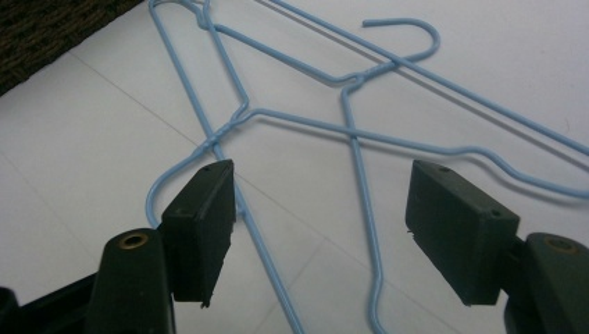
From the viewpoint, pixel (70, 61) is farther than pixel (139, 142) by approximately 51 mm.
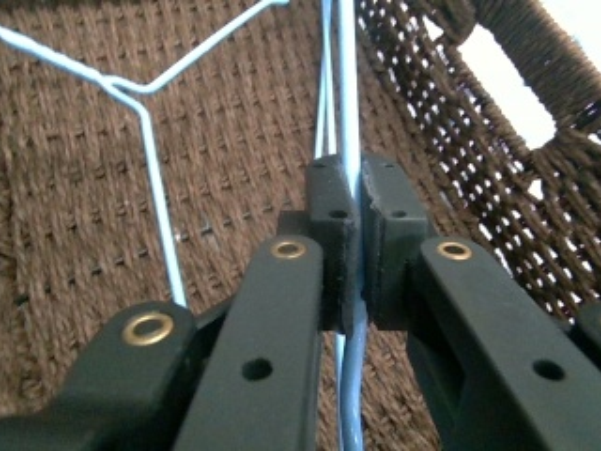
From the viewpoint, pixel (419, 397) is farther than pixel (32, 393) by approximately 36 mm.
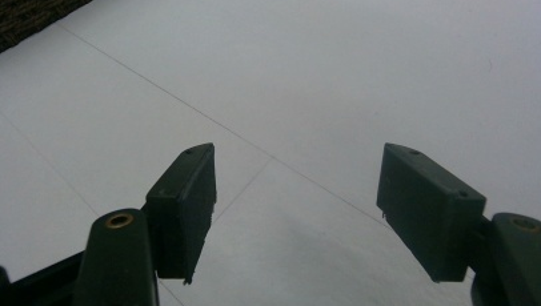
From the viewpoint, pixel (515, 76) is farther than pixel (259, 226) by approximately 38 mm.
